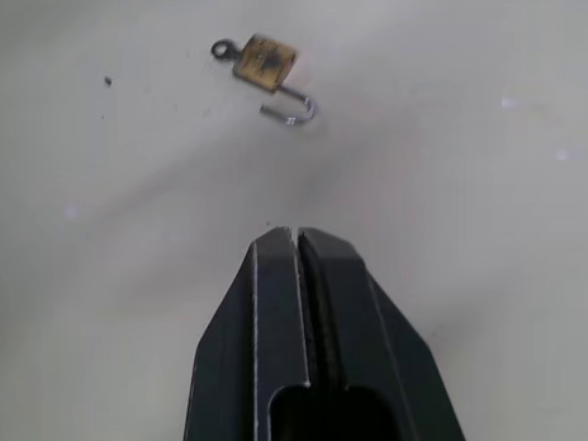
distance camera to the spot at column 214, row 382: 6.2 cm
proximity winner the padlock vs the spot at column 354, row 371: The spot at column 354, row 371
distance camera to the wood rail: No wood rail visible
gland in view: No
